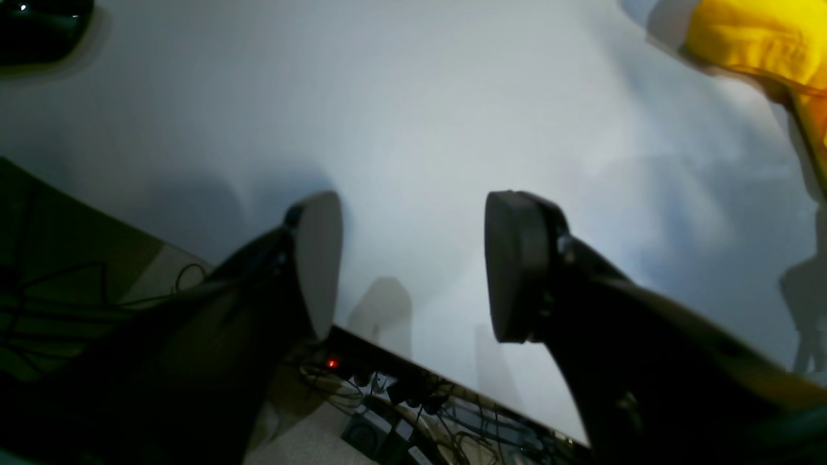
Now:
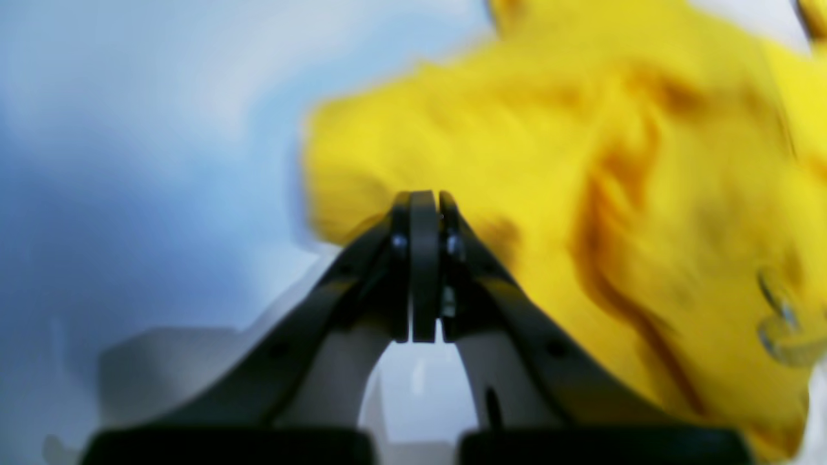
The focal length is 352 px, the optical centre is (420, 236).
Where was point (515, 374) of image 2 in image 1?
on the gripper
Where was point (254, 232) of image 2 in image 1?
[617, 30]
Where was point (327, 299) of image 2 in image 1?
on the gripper
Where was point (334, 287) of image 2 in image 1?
on the gripper
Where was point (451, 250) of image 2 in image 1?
on the gripper
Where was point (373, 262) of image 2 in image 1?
on the gripper
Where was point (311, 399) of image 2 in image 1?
on the gripper
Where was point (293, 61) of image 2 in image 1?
out of view
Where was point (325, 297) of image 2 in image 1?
on the gripper
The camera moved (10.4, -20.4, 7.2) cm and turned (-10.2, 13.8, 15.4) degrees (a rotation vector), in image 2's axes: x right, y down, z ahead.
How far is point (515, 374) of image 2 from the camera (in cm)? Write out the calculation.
Same point in image 1: it moves with the camera, so can't triangulate
Estimated depth ≈ 6.4 cm
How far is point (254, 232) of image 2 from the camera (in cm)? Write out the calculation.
Same point in image 1: (617, 30)
Lens distortion: small
Without the rotation = (617, 30) rotated by (10.2, -13.8, -15.4) degrees = (466, -80)
Disparity in y = -80 - 232 = -312 px
Pixels from centre = -80 - 236 = -316 px
Depth = (focal length * move down - pixels from centre * move ahead) / disparity = (352 * (-20.4) - (-316) * 7.2) / (-312) = (-7180.8 - (-2275.2)) / (-312) = -4905.6 / (-312) = 15.7 cm
